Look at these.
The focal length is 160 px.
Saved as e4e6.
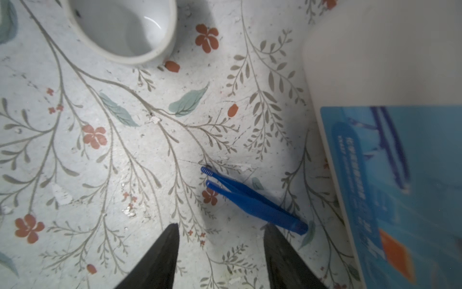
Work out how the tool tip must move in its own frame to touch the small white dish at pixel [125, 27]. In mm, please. left 58 mm, then up 101 mm, then forward 58 mm
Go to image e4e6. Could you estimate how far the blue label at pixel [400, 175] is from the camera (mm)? 73 mm
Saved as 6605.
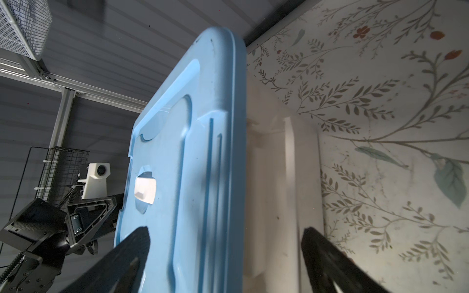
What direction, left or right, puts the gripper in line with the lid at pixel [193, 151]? left
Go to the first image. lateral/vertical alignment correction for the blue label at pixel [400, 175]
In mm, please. right 81 mm, then up 41 mm
